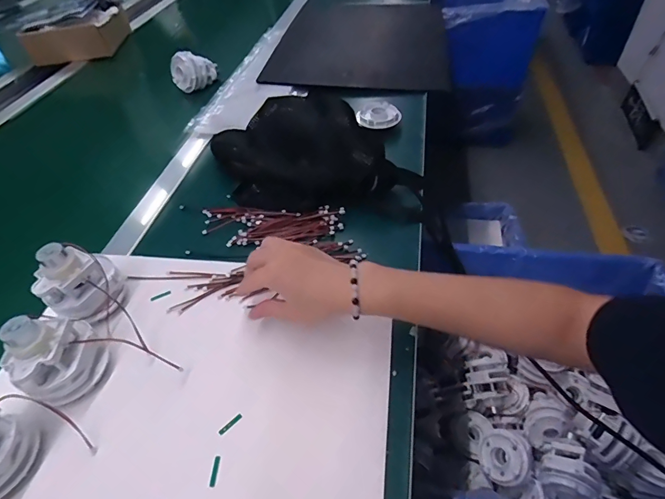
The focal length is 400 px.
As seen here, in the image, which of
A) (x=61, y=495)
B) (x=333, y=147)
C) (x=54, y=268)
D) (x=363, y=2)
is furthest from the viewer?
(x=363, y=2)

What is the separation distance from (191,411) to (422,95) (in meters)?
0.61

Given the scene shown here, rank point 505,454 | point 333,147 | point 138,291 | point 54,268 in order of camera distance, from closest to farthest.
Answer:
1. point 54,268
2. point 138,291
3. point 333,147
4. point 505,454

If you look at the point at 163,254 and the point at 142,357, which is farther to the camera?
the point at 163,254

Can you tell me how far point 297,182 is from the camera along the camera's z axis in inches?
19.83

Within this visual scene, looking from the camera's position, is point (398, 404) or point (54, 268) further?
point (54, 268)

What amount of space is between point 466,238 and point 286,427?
97.9 cm

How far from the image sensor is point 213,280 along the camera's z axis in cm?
44.2

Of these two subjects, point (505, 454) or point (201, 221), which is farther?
point (505, 454)

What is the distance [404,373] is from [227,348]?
167 millimetres

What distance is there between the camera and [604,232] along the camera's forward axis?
1.86m

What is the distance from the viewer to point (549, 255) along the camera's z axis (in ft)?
2.20

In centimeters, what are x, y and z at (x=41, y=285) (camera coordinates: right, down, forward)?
(-28.1, 3.4, 38.2)

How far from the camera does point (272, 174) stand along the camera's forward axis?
51.1 cm

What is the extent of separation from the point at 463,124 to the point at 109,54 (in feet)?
4.51

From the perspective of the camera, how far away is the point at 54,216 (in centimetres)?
105.2

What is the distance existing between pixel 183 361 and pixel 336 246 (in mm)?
201

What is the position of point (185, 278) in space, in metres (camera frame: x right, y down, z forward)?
(-0.166, 0.033, 0.448)

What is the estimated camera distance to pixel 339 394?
13.99 inches

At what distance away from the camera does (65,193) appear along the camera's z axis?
1079 mm

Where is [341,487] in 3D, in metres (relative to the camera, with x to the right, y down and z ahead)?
(0.008, 0.192, 0.320)

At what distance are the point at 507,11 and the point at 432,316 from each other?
1.55 m

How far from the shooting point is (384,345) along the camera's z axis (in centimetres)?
36.6
